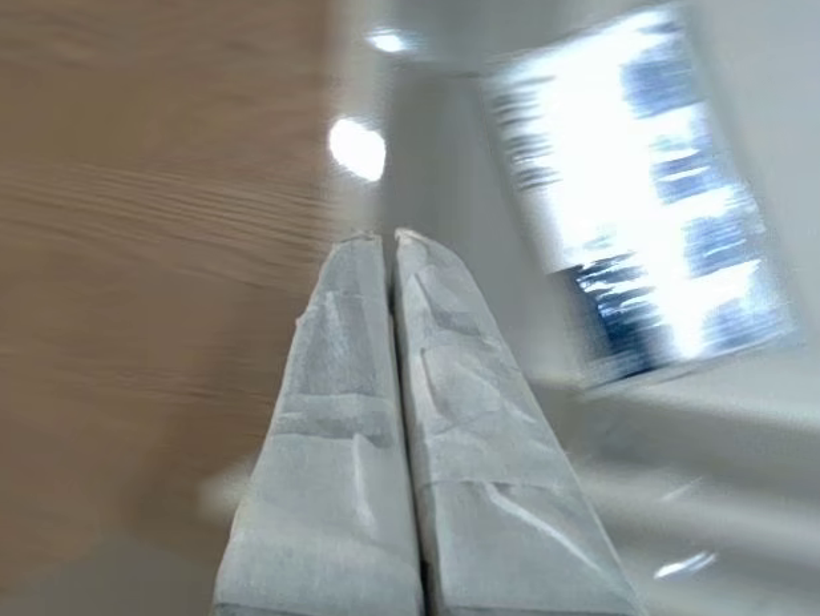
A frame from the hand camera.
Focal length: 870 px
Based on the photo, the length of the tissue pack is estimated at 18.5 centimeters.
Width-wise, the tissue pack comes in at 11.0 centimeters.
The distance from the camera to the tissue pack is 45.5 centimeters.
